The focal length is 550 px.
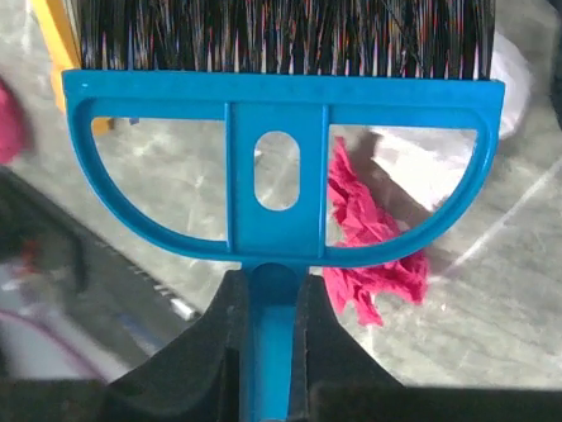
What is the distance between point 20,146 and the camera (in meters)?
0.420

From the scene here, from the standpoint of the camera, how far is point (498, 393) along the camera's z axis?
3.3cm

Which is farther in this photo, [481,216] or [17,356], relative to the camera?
[17,356]

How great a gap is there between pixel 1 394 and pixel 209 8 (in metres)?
0.113

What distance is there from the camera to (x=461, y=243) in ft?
0.674

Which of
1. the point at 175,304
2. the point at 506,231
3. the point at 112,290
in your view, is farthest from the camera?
the point at 112,290

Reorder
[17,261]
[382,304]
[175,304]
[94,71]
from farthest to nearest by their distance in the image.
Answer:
[17,261], [175,304], [382,304], [94,71]

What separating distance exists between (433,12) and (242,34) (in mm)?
44

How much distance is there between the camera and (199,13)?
0.130 metres

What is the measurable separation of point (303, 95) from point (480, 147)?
44 mm

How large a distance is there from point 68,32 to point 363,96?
224mm

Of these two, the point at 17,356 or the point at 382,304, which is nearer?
the point at 382,304

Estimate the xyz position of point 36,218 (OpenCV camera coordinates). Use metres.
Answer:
(-0.196, 0.006, 0.447)

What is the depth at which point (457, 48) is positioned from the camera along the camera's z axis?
0.404ft

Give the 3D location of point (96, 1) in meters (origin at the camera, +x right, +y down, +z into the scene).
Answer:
(-0.045, -0.051, 0.135)

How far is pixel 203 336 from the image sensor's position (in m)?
0.098

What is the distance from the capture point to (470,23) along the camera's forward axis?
0.402ft

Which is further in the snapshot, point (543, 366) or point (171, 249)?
point (543, 366)

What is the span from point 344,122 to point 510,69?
0.213 feet

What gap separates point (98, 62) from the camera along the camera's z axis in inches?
5.41

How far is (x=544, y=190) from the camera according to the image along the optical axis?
0.176 metres

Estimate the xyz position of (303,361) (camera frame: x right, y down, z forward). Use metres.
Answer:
(0.004, 0.024, 0.086)

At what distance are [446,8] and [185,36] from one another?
0.061m
